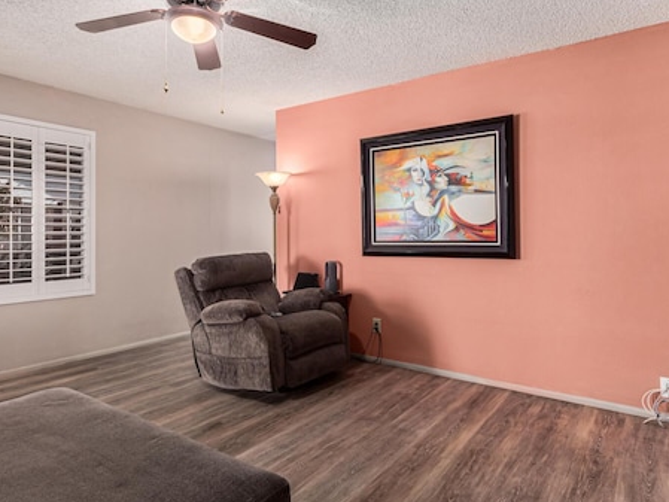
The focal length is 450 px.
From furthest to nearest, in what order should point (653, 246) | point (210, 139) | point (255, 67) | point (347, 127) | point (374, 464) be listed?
1. point (210, 139)
2. point (347, 127)
3. point (255, 67)
4. point (653, 246)
5. point (374, 464)

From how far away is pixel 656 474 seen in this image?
7.75 ft

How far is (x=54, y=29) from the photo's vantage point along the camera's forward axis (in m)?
2.78

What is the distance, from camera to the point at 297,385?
3.30 m

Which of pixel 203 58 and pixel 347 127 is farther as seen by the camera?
pixel 347 127

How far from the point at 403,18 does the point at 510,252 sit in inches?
71.6

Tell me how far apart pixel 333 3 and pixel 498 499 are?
2.66 metres

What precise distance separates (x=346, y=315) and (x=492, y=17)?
243cm

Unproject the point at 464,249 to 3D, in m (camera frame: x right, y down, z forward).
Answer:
(1.01, -0.02, 3.64)

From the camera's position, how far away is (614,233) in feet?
10.2

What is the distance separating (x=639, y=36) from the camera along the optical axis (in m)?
2.99

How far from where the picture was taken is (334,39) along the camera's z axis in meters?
3.05

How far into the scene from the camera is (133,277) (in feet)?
15.3

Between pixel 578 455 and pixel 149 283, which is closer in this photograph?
pixel 578 455

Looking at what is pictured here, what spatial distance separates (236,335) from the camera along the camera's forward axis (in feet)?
10.7

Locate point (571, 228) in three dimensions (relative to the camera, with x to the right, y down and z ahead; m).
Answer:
(1.64, -0.16, 3.27)

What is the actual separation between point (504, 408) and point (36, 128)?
14.3 ft

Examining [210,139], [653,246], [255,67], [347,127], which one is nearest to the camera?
[653,246]

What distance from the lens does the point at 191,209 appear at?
5.25 m

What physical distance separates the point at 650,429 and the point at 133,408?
322 cm

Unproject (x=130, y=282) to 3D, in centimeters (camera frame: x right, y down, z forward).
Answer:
(-214, 32, 462)

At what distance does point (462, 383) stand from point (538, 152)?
1.83m

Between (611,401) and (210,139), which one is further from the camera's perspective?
(210,139)
